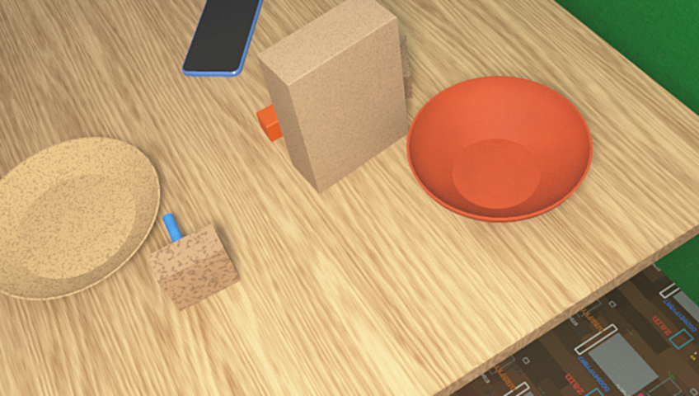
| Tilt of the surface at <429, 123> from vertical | 35 deg |
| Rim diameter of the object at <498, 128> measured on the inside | 6.6 inches |
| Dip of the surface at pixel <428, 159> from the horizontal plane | 46 deg |
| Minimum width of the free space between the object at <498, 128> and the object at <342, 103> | 0.8 inches |
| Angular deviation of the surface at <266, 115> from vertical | 90 deg |
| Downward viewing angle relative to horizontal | 55 deg |
